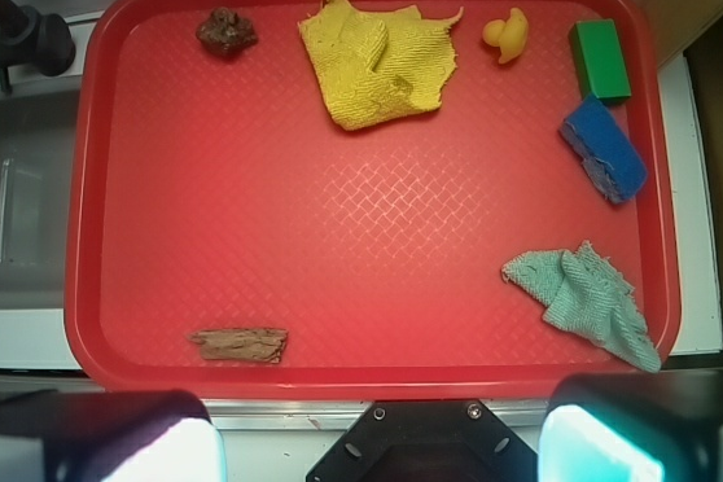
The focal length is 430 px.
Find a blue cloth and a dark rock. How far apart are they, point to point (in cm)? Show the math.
Blue cloth: pixel (579, 299), depth: about 28.0 cm
Dark rock: pixel (227, 33), depth: about 30.5 cm
Difference in the image plane: about 31.1 cm
Depth difference = 30.5 - 28.0 = 2.5 cm
Distance = sqrt(difference in the image plane^2 + depth difference^2) = sqrt(31.1^2 + 2.5^2) = 31.2 cm
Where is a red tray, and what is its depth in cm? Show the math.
Location: (297, 231)
Edge pixels: (71, 187), (667, 179)
Size in the image = sqrt((667 - 71)^2 + (187 - 179)^2) = 596 px
Real size: about 41.8 cm
Depth = focal length * real size / size in the image = 430 * 41.8 / 596 = 30.2 cm
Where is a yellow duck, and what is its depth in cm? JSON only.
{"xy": [505, 36], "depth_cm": 29.6}
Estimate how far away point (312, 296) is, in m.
0.30
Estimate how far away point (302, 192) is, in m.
0.30
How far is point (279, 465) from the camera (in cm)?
29.2
